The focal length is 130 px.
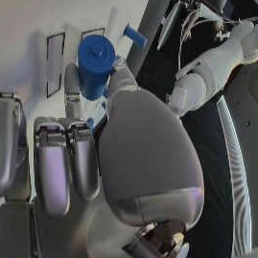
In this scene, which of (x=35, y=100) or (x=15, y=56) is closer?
(x=15, y=56)

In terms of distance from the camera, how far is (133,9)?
0.645 feet

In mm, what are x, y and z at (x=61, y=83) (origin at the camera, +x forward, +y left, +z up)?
(115, 70, 37)

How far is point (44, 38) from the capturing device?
0.069 metres

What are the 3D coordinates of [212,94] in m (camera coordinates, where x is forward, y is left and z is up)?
(0.361, -0.265, 0.075)

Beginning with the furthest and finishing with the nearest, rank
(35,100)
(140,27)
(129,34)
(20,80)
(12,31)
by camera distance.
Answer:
(140,27)
(129,34)
(35,100)
(20,80)
(12,31)

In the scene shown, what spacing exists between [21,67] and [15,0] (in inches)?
1.76

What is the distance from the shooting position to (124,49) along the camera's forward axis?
0.266m

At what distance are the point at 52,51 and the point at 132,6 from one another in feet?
0.580

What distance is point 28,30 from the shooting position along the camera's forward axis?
60 millimetres

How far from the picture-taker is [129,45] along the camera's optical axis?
298mm

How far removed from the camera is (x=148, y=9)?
0.271 meters

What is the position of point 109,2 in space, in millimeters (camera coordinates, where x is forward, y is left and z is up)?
(126, 18, 125)

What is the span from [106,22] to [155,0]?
0.849 feet

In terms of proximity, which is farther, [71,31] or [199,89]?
[199,89]

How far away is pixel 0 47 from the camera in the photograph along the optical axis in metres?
0.047

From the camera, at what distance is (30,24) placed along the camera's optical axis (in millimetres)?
59

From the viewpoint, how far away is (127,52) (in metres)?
0.306

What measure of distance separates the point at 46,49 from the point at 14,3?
38mm

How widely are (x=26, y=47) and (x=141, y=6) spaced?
0.243 meters

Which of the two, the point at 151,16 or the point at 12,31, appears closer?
the point at 12,31

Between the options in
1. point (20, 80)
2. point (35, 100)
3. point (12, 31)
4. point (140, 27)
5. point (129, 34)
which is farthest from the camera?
point (140, 27)

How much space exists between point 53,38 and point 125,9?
146 mm
